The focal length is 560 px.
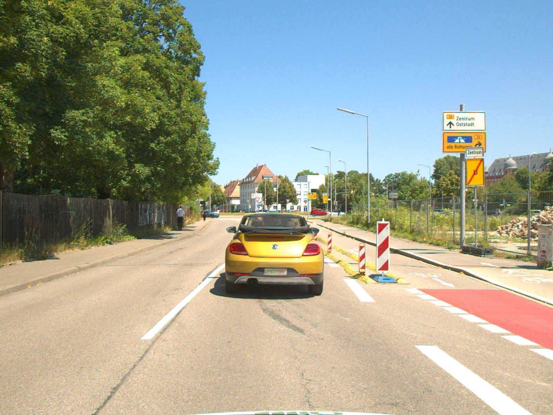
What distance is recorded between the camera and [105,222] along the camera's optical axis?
26.4m

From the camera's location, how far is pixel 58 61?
1382 centimetres

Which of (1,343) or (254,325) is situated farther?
(254,325)

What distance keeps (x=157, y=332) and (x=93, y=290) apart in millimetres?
4611

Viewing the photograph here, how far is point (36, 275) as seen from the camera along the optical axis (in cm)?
1300

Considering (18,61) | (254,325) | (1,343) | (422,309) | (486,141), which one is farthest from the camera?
(486,141)

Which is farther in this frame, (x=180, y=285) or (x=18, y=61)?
(x=18, y=61)

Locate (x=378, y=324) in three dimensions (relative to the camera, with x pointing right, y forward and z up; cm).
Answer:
(141, 774, -154)

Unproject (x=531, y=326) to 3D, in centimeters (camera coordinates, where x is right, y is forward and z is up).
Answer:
(352, 777, -157)

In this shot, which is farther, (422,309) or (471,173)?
(471,173)

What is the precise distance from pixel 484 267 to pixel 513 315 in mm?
6682

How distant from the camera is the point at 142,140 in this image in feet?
98.5

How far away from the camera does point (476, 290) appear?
11.3 metres

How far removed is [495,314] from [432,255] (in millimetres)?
10912

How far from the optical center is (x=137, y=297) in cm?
991

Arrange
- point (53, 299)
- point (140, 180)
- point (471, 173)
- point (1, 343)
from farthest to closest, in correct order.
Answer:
1. point (140, 180)
2. point (471, 173)
3. point (53, 299)
4. point (1, 343)

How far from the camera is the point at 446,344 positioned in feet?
22.0

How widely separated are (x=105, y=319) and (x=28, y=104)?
27.9ft

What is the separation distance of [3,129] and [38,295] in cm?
341

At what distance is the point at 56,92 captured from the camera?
50.8 ft

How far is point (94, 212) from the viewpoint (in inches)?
972

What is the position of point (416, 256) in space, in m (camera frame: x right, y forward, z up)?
(4.85, 19.45, -1.61)

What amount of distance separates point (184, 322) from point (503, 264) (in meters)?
11.2
